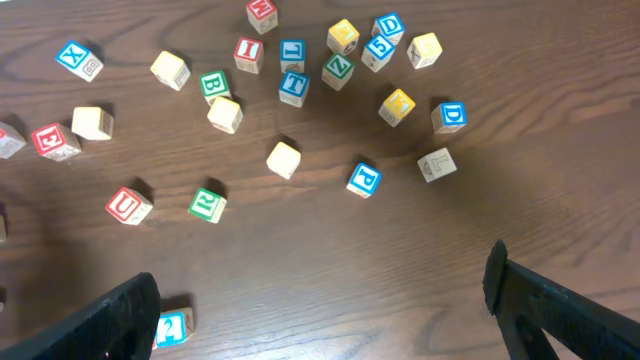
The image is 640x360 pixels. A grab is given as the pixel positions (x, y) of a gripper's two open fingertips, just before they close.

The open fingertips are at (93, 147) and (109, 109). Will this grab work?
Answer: Yes

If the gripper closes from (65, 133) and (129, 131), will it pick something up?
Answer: No

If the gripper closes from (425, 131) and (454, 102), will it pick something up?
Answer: Yes

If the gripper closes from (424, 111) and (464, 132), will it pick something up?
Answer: Yes

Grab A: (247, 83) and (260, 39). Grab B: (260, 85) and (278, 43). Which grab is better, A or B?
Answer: A

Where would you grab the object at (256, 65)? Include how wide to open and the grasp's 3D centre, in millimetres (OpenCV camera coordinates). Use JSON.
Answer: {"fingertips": [[231, 55], [270, 64]], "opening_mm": 53, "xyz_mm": [-87, -157, 428]}

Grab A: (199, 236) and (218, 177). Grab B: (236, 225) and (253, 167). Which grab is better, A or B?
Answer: A

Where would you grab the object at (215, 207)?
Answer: [[191, 198], [230, 215]]

